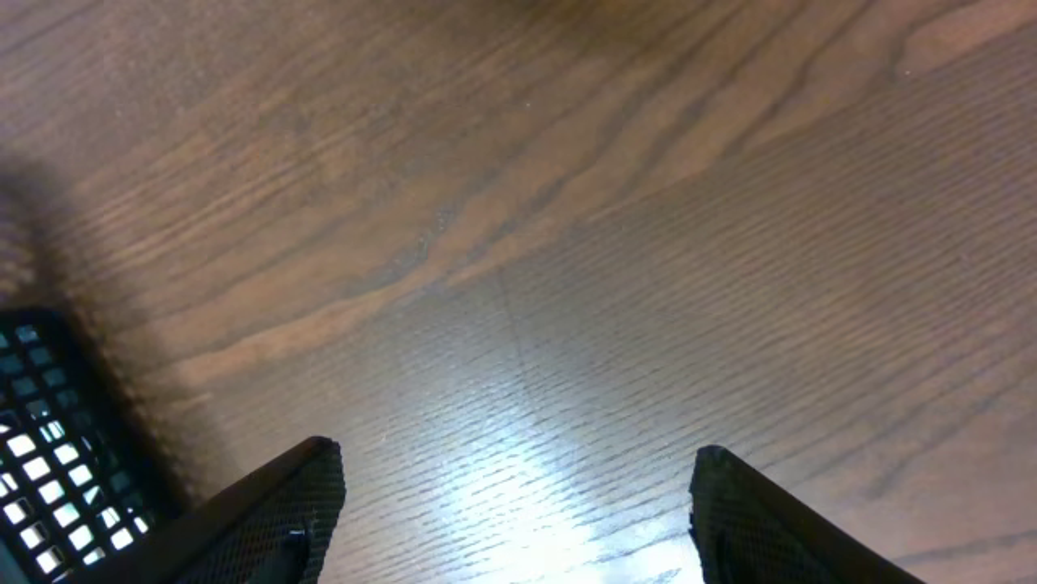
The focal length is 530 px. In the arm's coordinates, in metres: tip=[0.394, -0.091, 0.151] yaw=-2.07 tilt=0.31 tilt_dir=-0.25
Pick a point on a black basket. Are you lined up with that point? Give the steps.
Black basket: at (88, 497)
Where the gripper would land: (541, 320)
Error right in the picture ≈ -0.210 m
Error up in the picture ≈ -0.083 m
Picture right, in the arm's axes = (cos(yaw), sin(yaw)) = (cos(-2.07), sin(-2.07)) = (-0.479, -0.878)
Picture up, in the arm's axes = (-sin(yaw), cos(yaw)) = (0.878, -0.479)
Move = error right × picture right + error up × picture up = -0.210 × (-0.479, -0.878) + (-0.083) × (0.878, -0.479) = (0.028, 0.224) m
Target = tip + move = (0.394, -0.091) + (0.028, 0.224) = (0.422, 0.133) m
Distance to move = √(0.028² + 0.224²) = 0.226 m
Lined up (within 0.02 m)? 0.226 ≥ 0.02, so no
